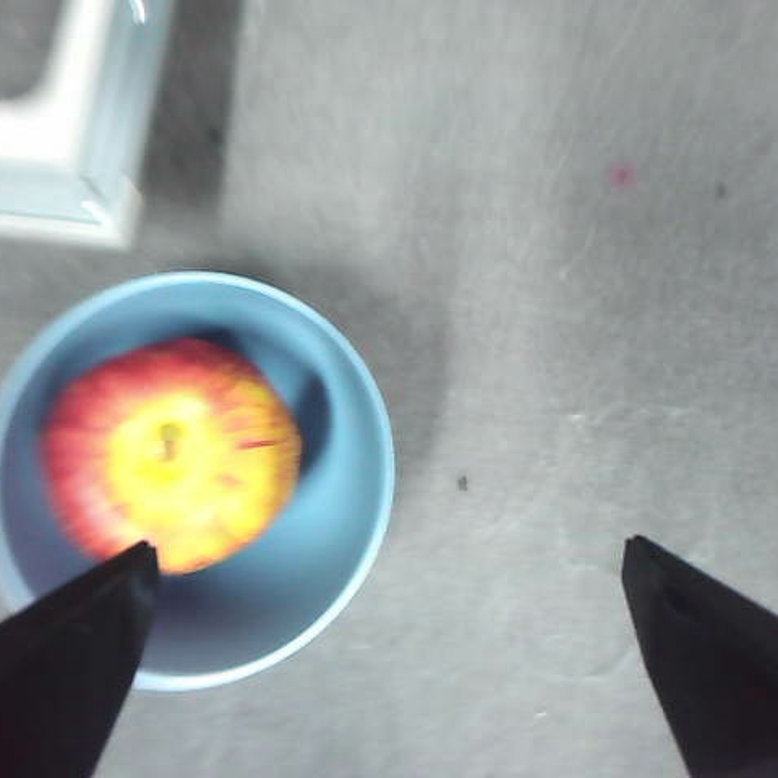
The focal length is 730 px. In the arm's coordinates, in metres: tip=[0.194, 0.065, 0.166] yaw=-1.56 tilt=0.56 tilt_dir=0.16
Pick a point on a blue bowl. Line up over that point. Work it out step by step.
Blue bowl: at (331, 585)
Spot straight below the gripper: (425, 539)
Error right in the picture: about -0.025 m
Error up in the picture: about -0.013 m
Picture right, in the arm's axes = (cos(yaw), sin(yaw)) = (cos(-1.56), sin(-1.56)) = (0.011, -1.000)
Picture up, in the arm's axes = (-sin(yaw), cos(yaw)) = (1.000, 0.011)
Move = error right * picture right + error up * picture up = -0.025 * (0.011, -1.000) + (-0.013) * (1.000, 0.011) = (-0.013, 0.025) m
Goal = tip + move = (0.194, 0.065) + (-0.013, 0.025) = (0.181, 0.090) m
Distance to move = sqrt((-0.013)^2 + 0.025^2) = 0.028 m
Lined up before the move (within 0.02 m)? 0.028 >= 0.02, so no
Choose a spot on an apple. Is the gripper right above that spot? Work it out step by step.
Apple: at (175, 453)
Spot straight below the gripper: (425, 539)
Error right in the picture: about -0.069 m
Error up in the picture: about 0.025 m
Picture right, in the arm's axes = (cos(yaw), sin(yaw)) = (cos(-1.56), sin(-1.56)) = (0.011, -1.000)
Picture up, in the arm's axes = (-sin(yaw), cos(yaw)) = (1.000, 0.011)
Move = error right * picture right + error up * picture up = -0.069 * (0.011, -1.000) + 0.025 * (1.000, 0.011) = (0.024, 0.069) m
Goal = tip + move = (0.194, 0.065) + (0.024, 0.069) = (0.218, 0.134) m
Distance to move = sqrt(0.024^2 + 0.069^2) = 0.073 m
Lined up (within 0.02 m)? 0.073 >= 0.02, so no
